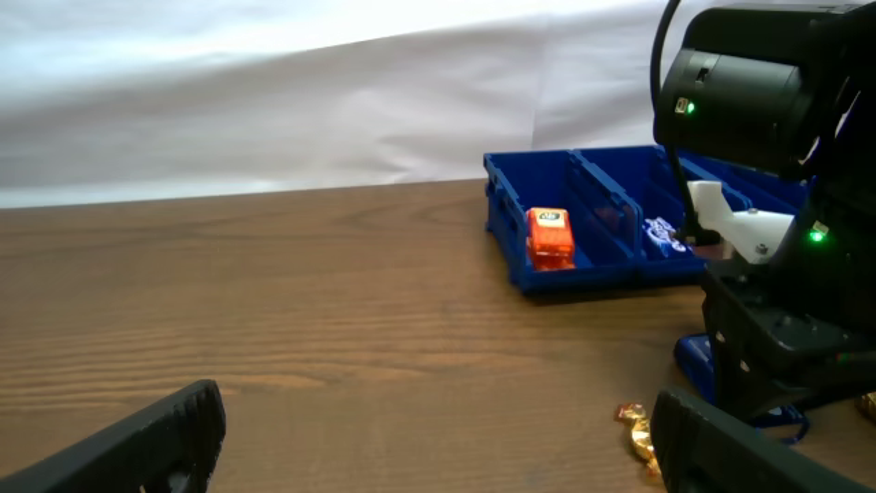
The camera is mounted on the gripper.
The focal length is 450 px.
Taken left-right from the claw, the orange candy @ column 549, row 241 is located 9.1 centimetres to the right.
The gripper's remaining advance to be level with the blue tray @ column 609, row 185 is 32.8 centimetres.
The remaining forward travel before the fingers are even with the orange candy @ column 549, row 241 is 29.9 centimetres.
